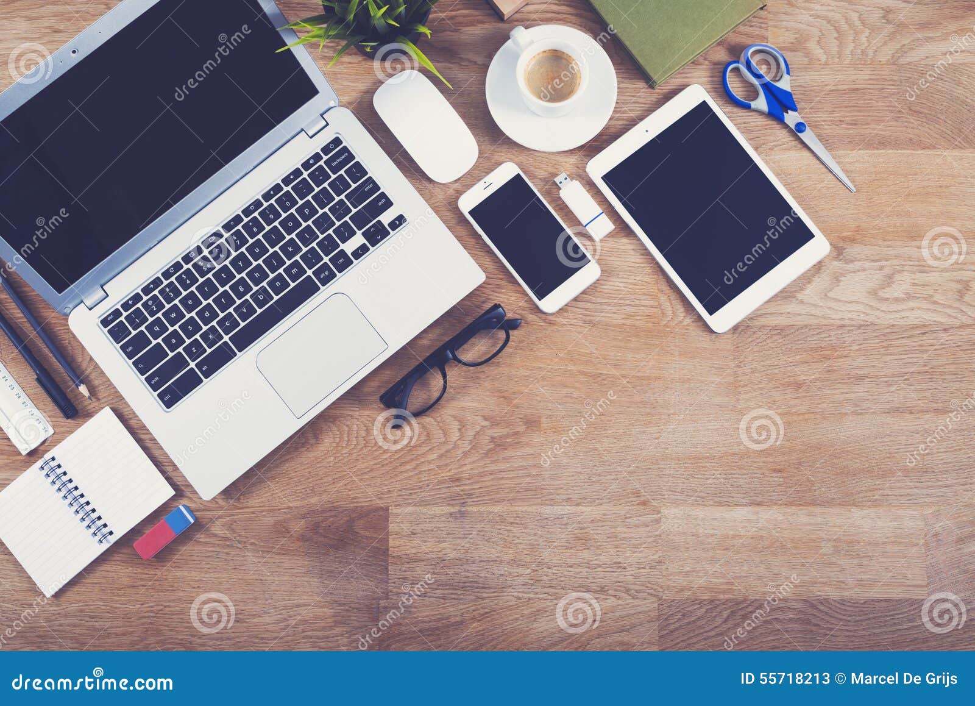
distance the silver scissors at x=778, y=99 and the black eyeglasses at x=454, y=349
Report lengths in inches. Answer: 15in
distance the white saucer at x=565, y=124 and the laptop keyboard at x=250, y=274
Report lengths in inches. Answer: 12in
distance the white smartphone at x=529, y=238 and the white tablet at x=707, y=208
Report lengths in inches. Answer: 7in
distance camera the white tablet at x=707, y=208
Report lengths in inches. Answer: I'd say 31in.
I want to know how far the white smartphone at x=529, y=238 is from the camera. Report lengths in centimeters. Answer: I'd estimate 78cm.
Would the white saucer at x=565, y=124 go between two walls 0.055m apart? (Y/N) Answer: N
